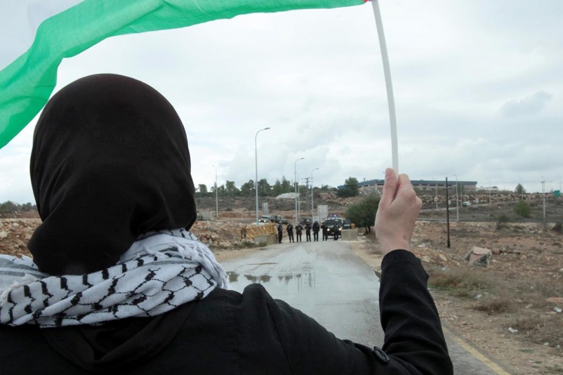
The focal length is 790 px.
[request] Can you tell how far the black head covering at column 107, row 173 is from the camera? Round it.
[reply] ~115 centimeters
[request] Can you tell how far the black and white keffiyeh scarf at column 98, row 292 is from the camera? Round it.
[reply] ~114 centimeters
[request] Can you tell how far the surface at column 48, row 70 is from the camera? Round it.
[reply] ~142 centimeters
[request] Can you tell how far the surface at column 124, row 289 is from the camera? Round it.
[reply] ~114 centimeters
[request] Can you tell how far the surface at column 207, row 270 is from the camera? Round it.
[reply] ~118 centimeters
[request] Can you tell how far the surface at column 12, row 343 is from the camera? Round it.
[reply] ~115 centimeters
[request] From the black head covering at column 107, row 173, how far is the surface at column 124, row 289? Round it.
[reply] ~17 centimeters
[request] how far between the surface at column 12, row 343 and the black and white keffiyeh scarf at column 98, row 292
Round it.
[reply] ~15 centimeters
